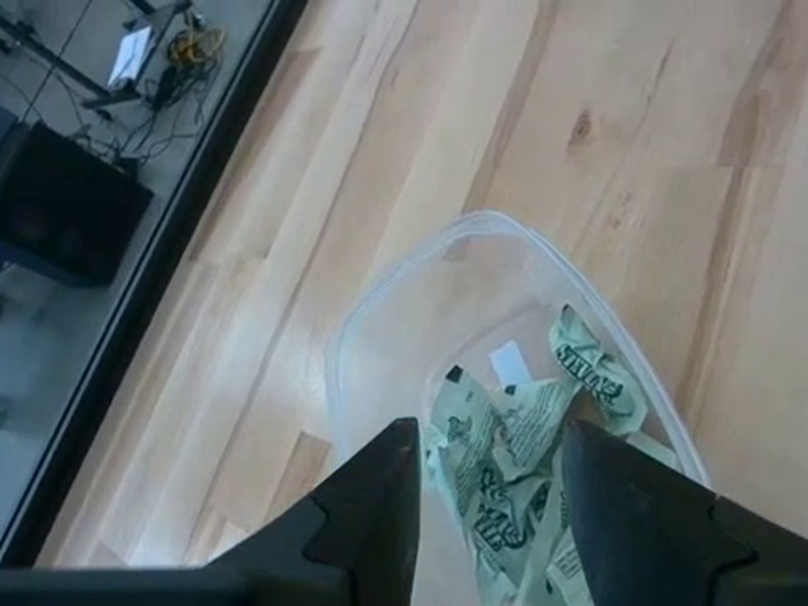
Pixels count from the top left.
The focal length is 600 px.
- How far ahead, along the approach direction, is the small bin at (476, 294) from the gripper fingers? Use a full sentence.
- The forward distance from the fingertips along the approach axis to the small bin at (476, 294) is 15.0 cm.
